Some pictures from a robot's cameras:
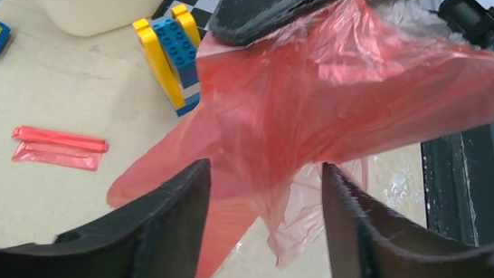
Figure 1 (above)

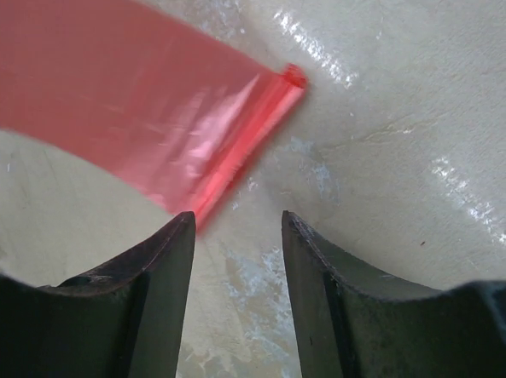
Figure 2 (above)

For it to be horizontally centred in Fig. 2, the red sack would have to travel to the right.
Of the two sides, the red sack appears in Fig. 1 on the right.
